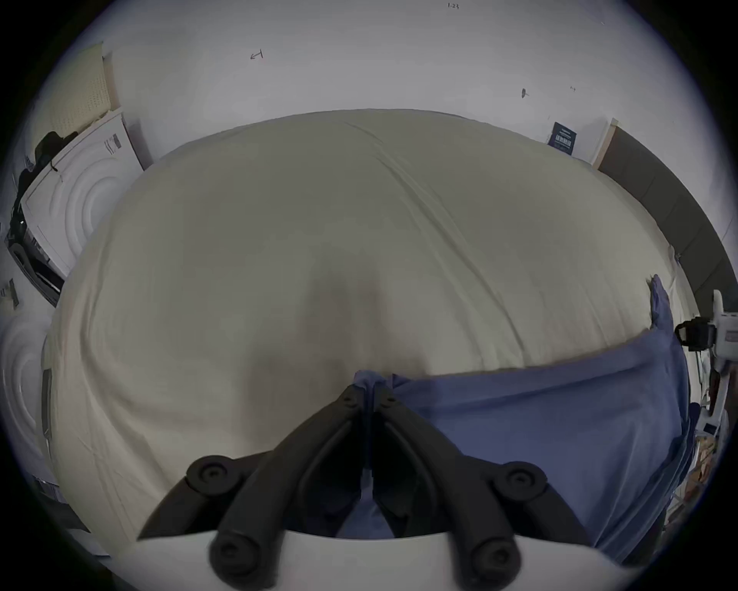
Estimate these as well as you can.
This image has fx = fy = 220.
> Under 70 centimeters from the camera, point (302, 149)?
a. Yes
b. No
a
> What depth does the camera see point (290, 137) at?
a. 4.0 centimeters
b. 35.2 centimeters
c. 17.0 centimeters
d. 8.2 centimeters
b
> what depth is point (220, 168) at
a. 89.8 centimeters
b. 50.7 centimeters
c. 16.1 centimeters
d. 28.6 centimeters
d
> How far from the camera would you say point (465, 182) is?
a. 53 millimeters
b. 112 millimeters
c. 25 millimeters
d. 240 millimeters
d
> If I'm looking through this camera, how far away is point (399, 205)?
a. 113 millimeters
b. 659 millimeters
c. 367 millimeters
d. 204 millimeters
d
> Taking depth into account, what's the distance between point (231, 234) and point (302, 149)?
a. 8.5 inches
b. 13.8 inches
a
